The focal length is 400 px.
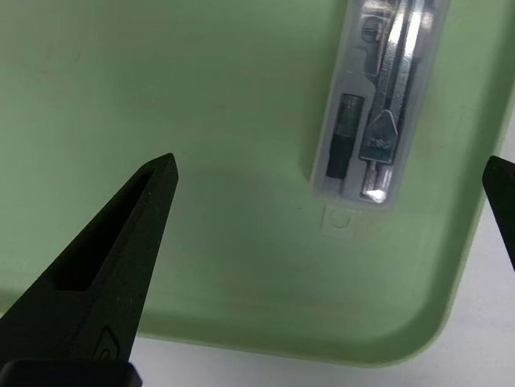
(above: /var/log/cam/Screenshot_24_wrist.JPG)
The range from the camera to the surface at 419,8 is 14.0 cm.
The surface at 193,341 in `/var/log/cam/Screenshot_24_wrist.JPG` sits 20.9 cm from the camera.
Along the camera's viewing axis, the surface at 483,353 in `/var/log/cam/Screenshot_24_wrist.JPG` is 19.6 cm out.
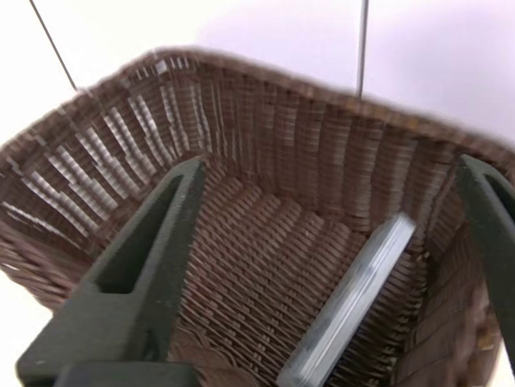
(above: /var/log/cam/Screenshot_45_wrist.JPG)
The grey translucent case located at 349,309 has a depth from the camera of 23.1 cm.
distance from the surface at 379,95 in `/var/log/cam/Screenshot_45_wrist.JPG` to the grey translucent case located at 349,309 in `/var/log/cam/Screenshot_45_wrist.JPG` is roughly 13.4 cm
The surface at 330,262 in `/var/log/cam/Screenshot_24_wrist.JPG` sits 18.9 cm from the camera.
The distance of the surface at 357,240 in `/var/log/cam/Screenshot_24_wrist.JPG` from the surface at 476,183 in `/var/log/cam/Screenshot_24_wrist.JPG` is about 5.8 cm.
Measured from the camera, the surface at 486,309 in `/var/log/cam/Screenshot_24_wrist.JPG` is 18.9 cm away.
